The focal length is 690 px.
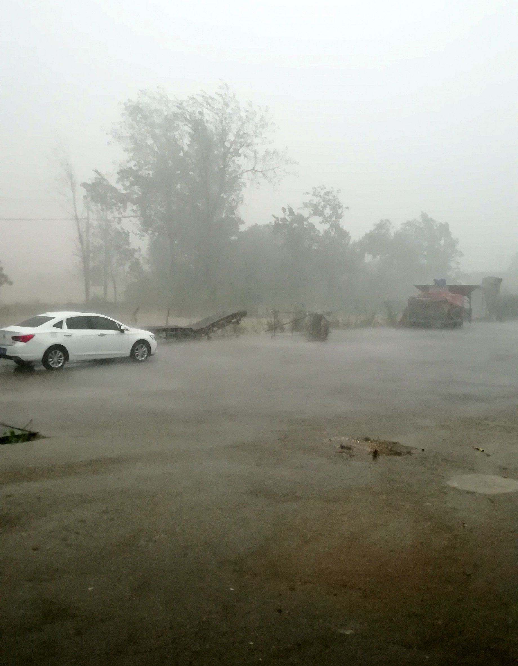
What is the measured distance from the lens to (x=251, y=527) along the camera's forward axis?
5.88m

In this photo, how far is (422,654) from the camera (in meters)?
3.80

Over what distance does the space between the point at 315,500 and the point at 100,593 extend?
272 cm

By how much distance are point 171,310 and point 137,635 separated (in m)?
48.1

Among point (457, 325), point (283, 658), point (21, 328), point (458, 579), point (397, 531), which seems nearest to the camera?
point (283, 658)

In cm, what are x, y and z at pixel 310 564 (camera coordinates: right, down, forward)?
(38, 169, 508)

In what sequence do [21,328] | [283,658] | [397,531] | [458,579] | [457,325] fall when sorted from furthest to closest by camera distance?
[457,325] → [21,328] → [397,531] → [458,579] → [283,658]

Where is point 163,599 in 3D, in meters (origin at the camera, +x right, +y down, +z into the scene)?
(-0.61, 1.69, 4.41)

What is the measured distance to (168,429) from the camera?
10242mm

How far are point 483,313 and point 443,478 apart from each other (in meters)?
59.9

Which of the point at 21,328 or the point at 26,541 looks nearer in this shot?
the point at 26,541

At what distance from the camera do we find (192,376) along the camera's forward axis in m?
16.8

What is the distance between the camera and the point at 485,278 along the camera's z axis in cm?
5872

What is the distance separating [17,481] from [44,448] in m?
1.64

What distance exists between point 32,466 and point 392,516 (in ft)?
13.4

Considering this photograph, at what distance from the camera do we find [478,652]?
3.85 meters

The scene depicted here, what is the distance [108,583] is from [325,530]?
6.42ft

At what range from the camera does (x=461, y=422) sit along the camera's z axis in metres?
11.1

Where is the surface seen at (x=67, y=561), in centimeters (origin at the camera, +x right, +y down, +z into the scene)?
(-140, 166, 506)

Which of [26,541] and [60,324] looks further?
[60,324]

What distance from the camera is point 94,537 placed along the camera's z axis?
18.3 feet

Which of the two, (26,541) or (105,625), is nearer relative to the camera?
(105,625)

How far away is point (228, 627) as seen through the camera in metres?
4.06
